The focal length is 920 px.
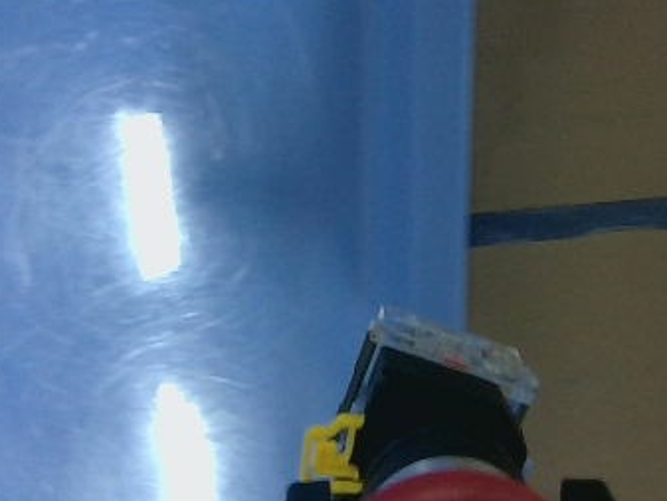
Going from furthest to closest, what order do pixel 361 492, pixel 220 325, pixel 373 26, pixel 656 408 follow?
1. pixel 656 408
2. pixel 220 325
3. pixel 373 26
4. pixel 361 492

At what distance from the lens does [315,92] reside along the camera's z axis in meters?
0.25

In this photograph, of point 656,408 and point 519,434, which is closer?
point 519,434

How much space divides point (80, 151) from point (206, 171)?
0.112 feet

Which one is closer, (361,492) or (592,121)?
(361,492)

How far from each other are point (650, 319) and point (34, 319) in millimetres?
182

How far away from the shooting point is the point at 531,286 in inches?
10.78

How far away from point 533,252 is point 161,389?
4.56 inches

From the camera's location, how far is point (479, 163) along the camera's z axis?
0.862 ft

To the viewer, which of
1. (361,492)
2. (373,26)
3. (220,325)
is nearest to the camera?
(361,492)

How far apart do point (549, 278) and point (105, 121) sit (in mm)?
136

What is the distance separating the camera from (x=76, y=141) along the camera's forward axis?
9.87 inches

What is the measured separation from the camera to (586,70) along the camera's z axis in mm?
259

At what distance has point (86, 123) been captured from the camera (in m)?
0.25

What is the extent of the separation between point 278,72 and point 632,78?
0.336ft

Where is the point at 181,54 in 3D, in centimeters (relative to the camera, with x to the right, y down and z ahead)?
(-4.1, -5.3, 24.7)

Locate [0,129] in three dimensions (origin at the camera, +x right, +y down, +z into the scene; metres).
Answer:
(-0.089, -0.032, 0.249)

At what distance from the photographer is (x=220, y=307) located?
0.870 feet

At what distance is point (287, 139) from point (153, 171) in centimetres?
3.8

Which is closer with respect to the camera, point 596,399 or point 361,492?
point 361,492

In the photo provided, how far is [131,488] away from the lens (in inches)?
10.89

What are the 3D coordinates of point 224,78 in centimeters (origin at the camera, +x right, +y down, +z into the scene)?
(-3.0, -4.7, 24.9)

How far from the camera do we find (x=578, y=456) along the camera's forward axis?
0.29 m
